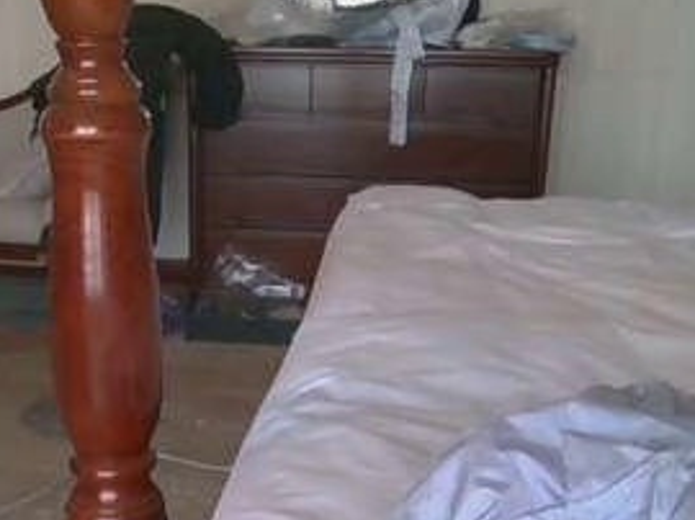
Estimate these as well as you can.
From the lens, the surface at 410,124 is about 338 cm away.
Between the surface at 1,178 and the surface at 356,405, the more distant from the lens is the surface at 1,178.
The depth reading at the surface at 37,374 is 280 cm.
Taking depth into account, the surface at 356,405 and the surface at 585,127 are 324 cm apart.
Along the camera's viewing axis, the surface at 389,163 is 341 cm out.
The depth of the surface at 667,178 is 388 cm.
